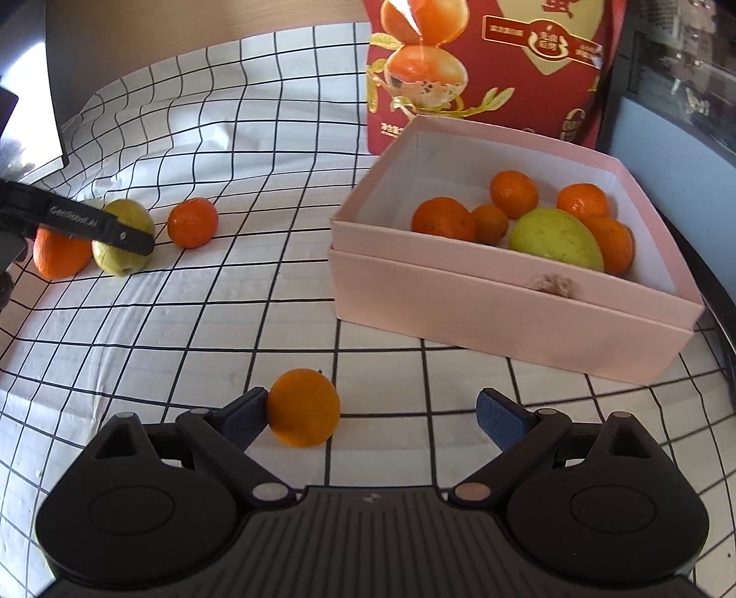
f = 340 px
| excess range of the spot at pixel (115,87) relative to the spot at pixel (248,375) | 5.2 inches |
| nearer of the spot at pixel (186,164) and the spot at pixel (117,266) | The spot at pixel (117,266) |
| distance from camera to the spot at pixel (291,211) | 11.5 inches |
